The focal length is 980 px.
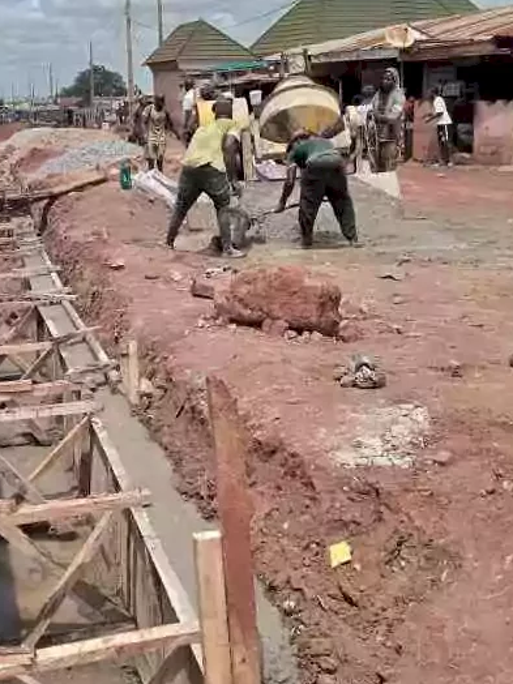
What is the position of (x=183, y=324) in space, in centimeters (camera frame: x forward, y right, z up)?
(812, -61, 15)

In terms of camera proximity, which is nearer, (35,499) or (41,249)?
(35,499)

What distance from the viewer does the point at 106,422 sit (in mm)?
7297

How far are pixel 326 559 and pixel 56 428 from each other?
4.61 metres

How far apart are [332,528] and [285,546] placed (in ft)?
0.99

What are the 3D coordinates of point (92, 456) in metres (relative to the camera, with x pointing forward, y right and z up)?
(6.99, -1.18, -0.82)

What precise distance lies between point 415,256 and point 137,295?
10.2 feet

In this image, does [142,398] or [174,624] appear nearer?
[174,624]

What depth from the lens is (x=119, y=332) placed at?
893 cm

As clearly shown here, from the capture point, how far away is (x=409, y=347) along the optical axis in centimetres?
694

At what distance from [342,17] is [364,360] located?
3273 centimetres

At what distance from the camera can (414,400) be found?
5.84 metres

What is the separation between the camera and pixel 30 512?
17.7 feet

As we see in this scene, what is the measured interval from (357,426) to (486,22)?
1981cm

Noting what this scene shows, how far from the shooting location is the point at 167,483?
6.43 metres

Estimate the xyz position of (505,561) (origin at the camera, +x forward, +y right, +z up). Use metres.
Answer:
(4.31, 1.07, -0.94)

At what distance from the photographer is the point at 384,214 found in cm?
1342

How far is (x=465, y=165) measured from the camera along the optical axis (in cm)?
2134

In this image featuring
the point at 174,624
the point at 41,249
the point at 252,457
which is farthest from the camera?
the point at 41,249

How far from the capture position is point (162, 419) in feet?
23.2

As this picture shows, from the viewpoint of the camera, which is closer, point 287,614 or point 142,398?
point 287,614

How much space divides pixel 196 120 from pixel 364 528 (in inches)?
467

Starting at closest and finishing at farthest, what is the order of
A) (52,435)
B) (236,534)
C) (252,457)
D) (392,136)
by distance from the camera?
(236,534), (252,457), (52,435), (392,136)
